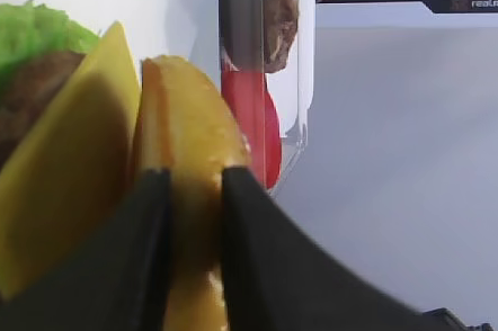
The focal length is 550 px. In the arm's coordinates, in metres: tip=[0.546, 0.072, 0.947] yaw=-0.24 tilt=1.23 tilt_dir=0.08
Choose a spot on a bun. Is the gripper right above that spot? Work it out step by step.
Bun: pixel (188, 122)
Going straight down, the gripper lands at: (46, 213)
Offset right in the picture ~ 0.007 m
Offset up in the picture ~ 0.022 m
Picture right, in the arm's axes = (cos(yaw), sin(yaw)) = (cos(-0.24), sin(-0.24)) = (0.971, -0.238)
Picture up, in the arm's axes = (-sin(yaw), cos(yaw)) = (0.238, 0.971)
Move = offset right * picture right + offset up * picture up = 0.007 * (0.971, -0.238) + 0.022 * (0.238, 0.971) = (0.012, 0.020) m
New position = tip + move = (0.546, 0.072) + (0.012, 0.020) = (0.558, 0.092) m
Distance to move = sqrt(0.012**2 + 0.020**2) = 0.023 m
Lined up (within 0.02 m)? 0.023 >= 0.02, so no
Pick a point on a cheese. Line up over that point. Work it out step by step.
Cheese: pixel (58, 184)
Going straight down, the gripper lands at: (46, 213)
Offset right in the picture ~ 0.004 m
Offset up in the picture ~ 0.006 m
Picture right, in the arm's axes = (cos(yaw), sin(yaw)) = (cos(-0.24), sin(-0.24)) = (0.971, -0.238)
Picture up, in the arm's axes = (-sin(yaw), cos(yaw)) = (0.238, 0.971)
Move = offset right * picture right + offset up * picture up = 0.004 * (0.971, -0.238) + 0.006 * (0.238, 0.971) = (0.005, 0.005) m
New position = tip + move = (0.546, 0.072) + (0.005, 0.005) = (0.551, 0.077) m
Distance to move = sqrt(0.005**2 + 0.005**2) = 0.007 m
Lined up to begin with (within 0.02 m)? 0.007 < 0.02, so yes
